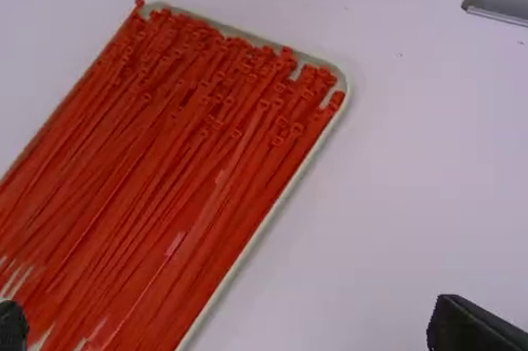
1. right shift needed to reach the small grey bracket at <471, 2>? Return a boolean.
True
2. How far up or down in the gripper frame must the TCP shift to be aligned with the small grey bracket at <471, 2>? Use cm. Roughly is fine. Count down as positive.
-4
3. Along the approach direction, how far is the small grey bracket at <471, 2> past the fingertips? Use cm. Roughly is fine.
30
